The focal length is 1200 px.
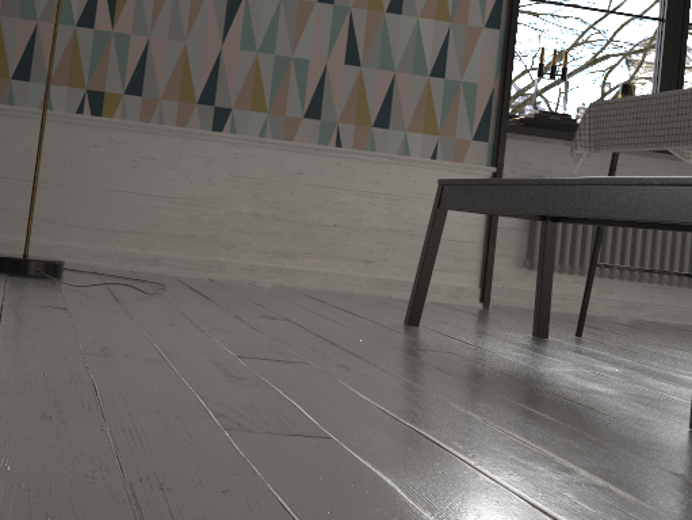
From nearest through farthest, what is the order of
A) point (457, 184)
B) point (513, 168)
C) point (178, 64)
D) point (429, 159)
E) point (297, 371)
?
point (297, 371), point (457, 184), point (178, 64), point (429, 159), point (513, 168)

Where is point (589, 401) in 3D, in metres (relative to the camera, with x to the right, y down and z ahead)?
(0.47, 0.27, 2.43)

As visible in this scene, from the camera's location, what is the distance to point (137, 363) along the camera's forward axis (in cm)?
216

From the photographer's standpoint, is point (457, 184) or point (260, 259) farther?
point (260, 259)

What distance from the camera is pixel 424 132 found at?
16.7 ft

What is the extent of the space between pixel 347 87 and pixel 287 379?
116 inches

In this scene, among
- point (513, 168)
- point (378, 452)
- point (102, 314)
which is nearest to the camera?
point (378, 452)

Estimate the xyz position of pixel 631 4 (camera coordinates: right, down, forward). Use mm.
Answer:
(9339, -8342, 39172)

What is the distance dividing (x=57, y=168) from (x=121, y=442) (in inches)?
134

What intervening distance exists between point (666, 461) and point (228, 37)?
133 inches

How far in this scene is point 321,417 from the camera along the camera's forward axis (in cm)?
184

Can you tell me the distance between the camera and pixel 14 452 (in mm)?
1334

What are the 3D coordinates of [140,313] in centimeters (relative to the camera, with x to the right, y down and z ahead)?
(-53, 14, 309)

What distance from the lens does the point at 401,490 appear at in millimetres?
1416

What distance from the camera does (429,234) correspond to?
12.2ft

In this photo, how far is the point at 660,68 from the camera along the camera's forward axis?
18.4 feet

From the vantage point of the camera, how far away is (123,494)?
1206 mm

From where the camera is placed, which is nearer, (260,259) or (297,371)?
(297,371)

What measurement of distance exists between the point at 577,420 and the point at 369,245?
2.95 metres

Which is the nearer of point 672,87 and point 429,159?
point 429,159

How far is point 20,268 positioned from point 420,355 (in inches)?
59.7

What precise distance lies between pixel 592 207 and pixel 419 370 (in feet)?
1.77

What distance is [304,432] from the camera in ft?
5.57
